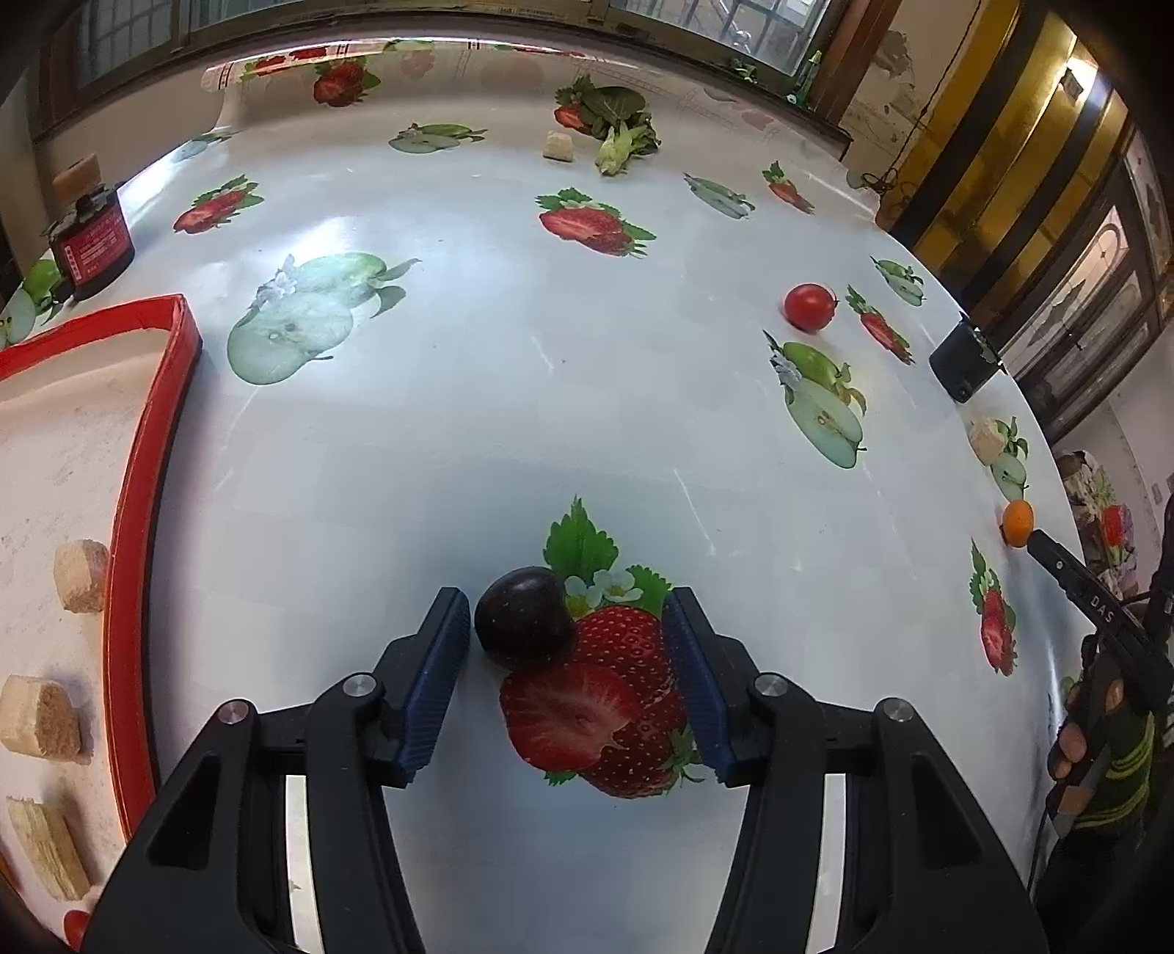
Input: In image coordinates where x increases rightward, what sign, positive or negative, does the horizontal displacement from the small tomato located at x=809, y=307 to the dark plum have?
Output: negative
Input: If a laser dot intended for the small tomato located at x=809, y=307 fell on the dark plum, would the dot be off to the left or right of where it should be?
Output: left
